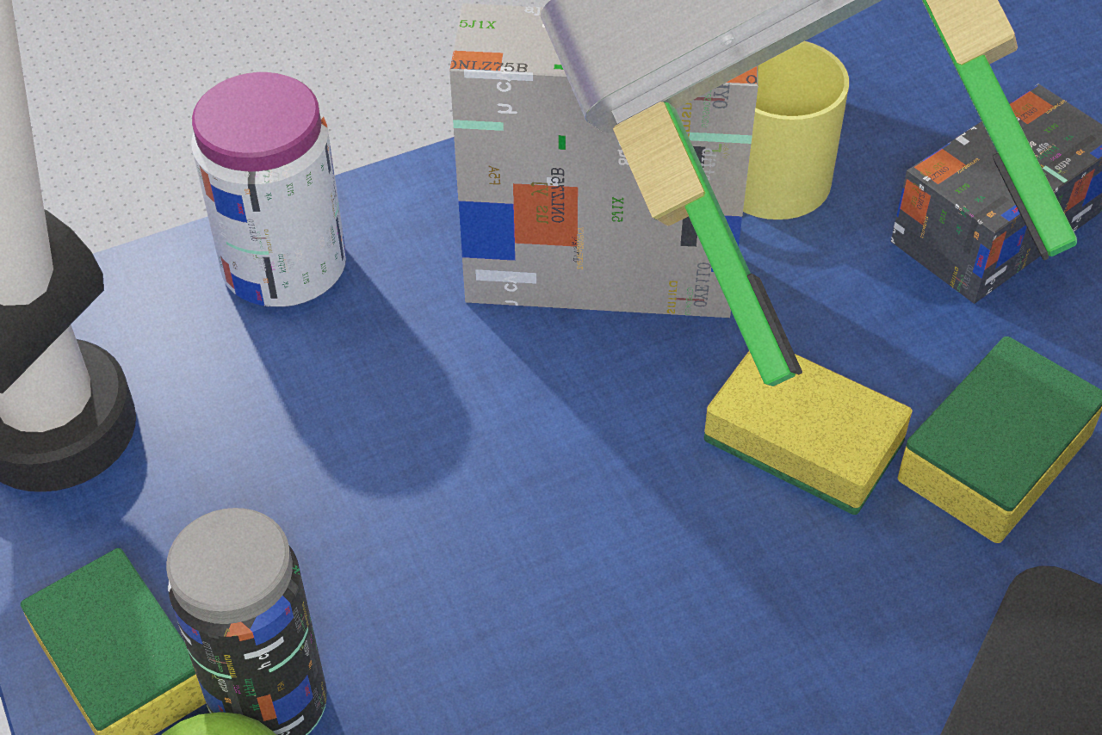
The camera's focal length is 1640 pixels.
Operator: From where this photo was taken, how far away is the spot at pixel (x=505, y=590)?
A. 43.3cm B. 90.1cm
Robot: B
Operator: Between the box at pixel (x=976, y=206) and the spot at pixel (x=270, y=682), what's closest to the camera?
A. the box at pixel (x=976, y=206) B. the spot at pixel (x=270, y=682)
Robot: B
Operator: Depth to the sponge at pixel (x=1000, y=438), please.
A. 44.9cm B. 91.8cm
Robot: B
